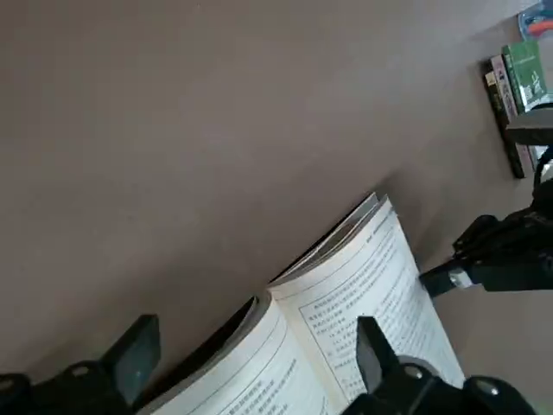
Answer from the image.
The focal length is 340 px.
1. You're trying to reach the book at (287, 362). Move left or right?
Right
2. gripper cam: up or down to line up with the book at (287, 362)?
Down
3. How far does the TCP still need to travel forward to reach the level of the book at (287, 362)?
5.7 cm
